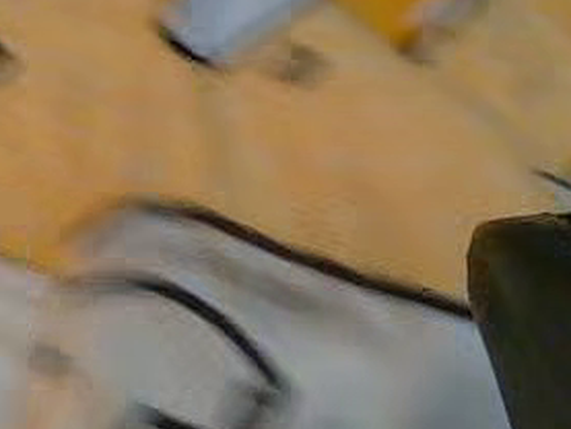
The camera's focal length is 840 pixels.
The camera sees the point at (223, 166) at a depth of 12.5 in.
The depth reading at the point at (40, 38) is 16.1 in.
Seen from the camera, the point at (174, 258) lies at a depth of 11.8 in.
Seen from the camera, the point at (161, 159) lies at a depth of 12.6 in.
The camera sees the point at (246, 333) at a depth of 11.5 in.
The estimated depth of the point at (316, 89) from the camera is 13.1 in.
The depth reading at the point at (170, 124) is 13.0 in.
